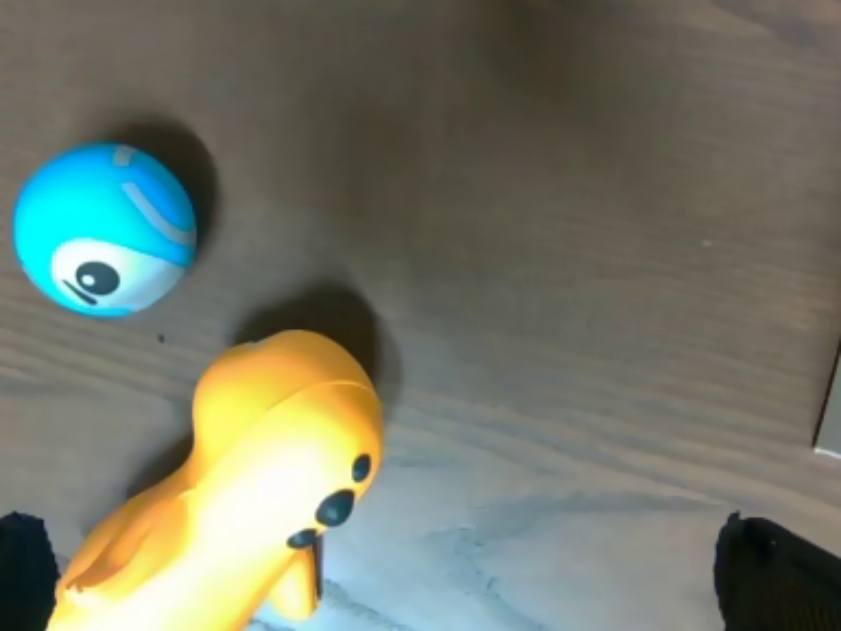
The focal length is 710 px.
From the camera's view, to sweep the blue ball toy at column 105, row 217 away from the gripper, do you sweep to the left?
yes

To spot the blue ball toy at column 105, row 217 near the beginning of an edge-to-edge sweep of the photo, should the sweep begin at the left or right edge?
left

